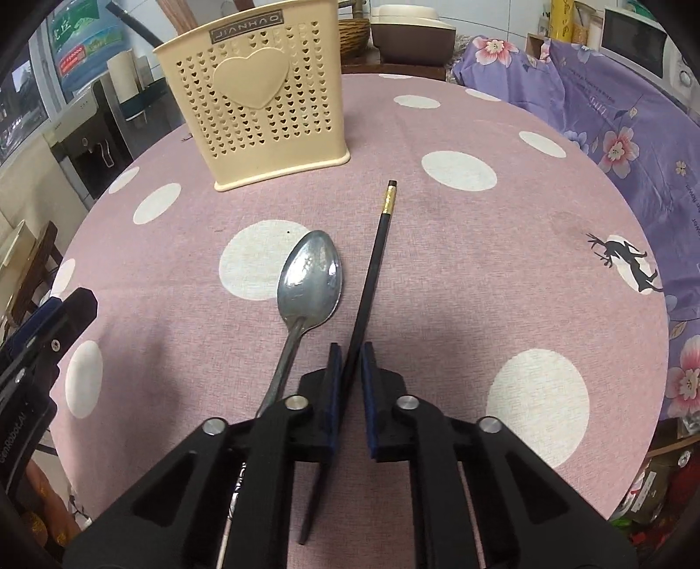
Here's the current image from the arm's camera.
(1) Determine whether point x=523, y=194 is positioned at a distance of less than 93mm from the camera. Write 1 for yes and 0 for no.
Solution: 0
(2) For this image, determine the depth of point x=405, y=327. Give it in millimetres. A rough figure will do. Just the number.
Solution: 137
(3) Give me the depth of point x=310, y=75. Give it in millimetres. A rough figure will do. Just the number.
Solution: 157
